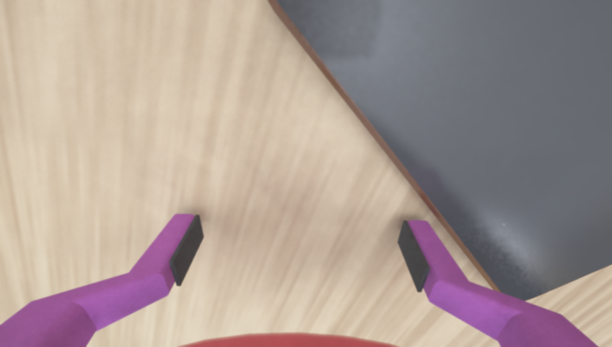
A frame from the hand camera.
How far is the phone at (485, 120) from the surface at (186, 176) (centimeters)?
Just about 9.7 centimeters.
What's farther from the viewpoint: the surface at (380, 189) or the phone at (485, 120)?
The surface at (380, 189) is further.
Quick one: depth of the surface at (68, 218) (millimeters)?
Looks like 104 millimeters.
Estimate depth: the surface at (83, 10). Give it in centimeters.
About 7.2 centimeters from the camera.
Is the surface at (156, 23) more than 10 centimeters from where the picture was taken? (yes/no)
No.
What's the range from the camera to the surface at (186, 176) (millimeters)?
It's 95 millimeters away.
